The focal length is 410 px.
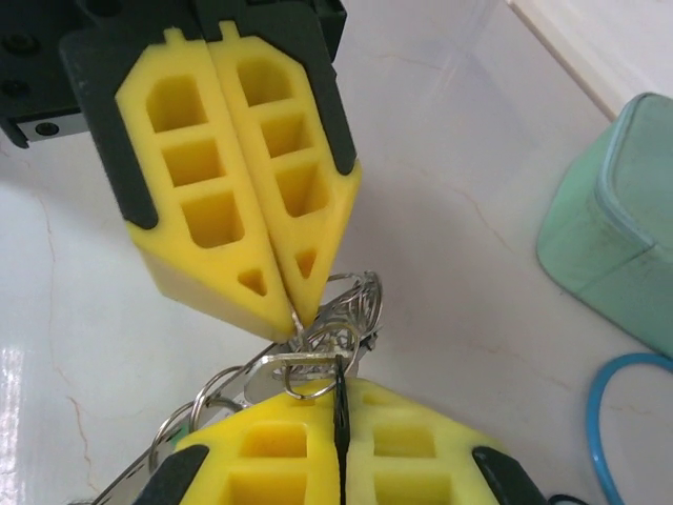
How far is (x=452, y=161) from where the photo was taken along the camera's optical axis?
0.43 m

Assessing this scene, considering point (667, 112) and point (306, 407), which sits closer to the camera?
point (306, 407)

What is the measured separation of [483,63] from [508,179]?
212 millimetres

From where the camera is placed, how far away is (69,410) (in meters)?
0.23

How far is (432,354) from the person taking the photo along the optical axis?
0.30 m

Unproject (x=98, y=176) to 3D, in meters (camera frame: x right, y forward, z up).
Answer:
(-0.182, 0.316, 0.059)

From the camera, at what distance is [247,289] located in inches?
3.23

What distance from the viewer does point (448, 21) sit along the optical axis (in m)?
0.59

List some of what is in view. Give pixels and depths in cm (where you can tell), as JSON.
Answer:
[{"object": "tangled rings", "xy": [354, 308]}, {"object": "black key", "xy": [339, 413], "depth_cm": 7.2}]

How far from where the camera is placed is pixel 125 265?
11.17 inches

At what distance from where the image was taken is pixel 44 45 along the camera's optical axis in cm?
9.1

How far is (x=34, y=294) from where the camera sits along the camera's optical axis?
25.9 cm

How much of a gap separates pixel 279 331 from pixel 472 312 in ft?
0.92

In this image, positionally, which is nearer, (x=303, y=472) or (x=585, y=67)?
(x=303, y=472)

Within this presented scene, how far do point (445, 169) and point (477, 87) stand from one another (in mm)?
172

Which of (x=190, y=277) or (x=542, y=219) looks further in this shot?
(x=542, y=219)

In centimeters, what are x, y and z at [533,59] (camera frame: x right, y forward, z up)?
(29.0, 59.5, 28.1)

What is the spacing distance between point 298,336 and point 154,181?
42mm
